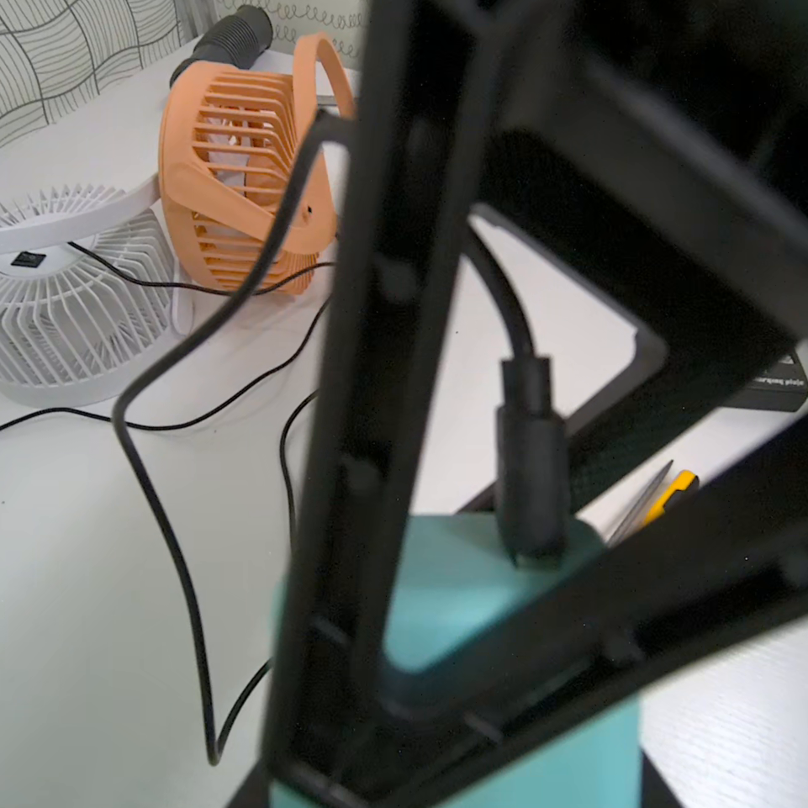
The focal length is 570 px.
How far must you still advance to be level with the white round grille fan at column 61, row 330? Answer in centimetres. 24 centimetres.
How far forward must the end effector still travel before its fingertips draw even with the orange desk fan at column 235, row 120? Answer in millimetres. 296 millimetres.
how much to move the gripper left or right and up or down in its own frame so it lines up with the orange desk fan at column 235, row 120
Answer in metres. Left: 0.12 metres, up: 0.08 metres.
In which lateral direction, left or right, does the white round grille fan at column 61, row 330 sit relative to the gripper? Left.
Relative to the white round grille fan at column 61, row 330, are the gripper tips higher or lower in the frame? Lower.
